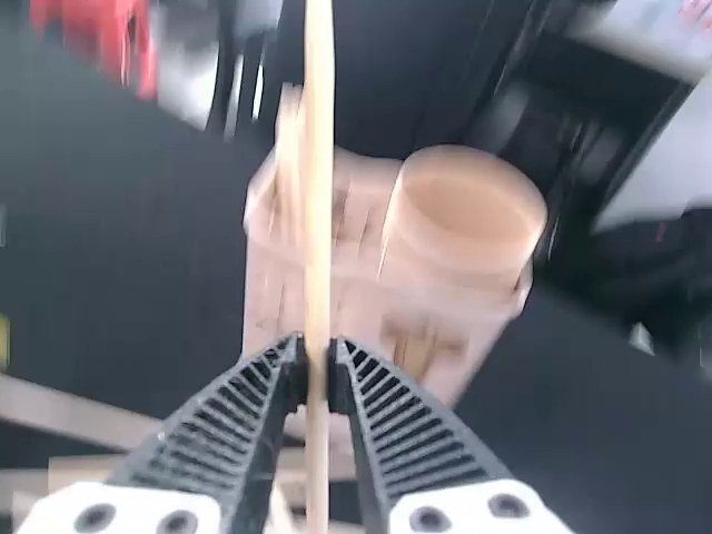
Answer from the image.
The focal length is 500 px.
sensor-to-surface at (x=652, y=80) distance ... 113.1 centimetres.
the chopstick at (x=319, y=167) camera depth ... 11.4 centimetres.
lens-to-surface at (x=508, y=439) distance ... 37.0 centimetres.
